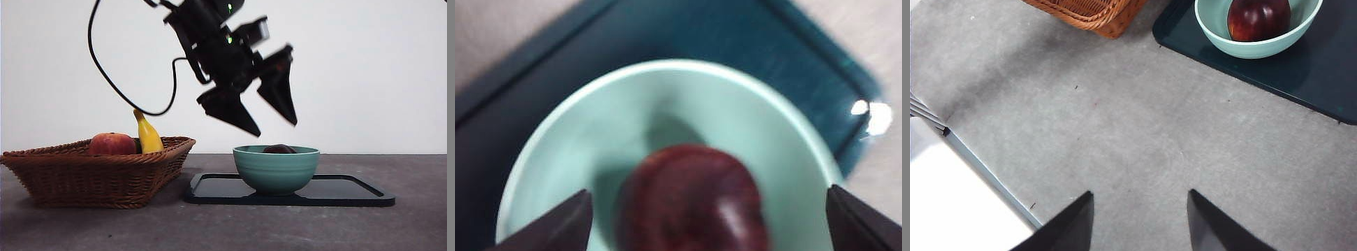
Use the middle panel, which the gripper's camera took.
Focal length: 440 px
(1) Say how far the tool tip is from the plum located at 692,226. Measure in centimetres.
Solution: About 3.9 cm
